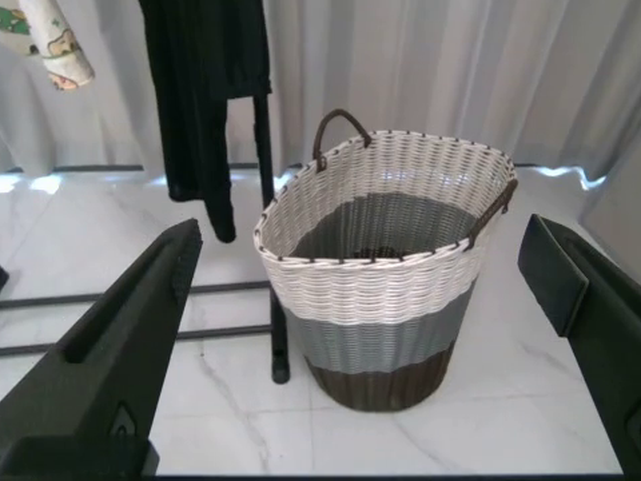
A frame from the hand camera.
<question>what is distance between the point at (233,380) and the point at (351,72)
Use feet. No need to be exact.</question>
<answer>3 feet</answer>
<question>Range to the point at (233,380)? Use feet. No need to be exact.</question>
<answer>3 feet</answer>
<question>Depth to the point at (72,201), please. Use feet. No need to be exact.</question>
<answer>5 feet</answer>
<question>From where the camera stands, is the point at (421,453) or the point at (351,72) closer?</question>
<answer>the point at (421,453)</answer>
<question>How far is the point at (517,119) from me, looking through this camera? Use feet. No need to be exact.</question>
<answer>5 feet</answer>
